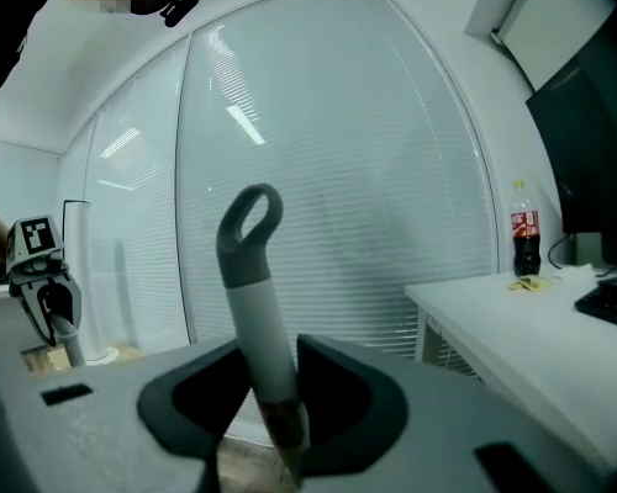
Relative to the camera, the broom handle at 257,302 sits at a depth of 7.4 centimeters.
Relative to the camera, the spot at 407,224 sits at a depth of 53.3 centimeters.
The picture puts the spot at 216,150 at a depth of 61.9 centimeters.
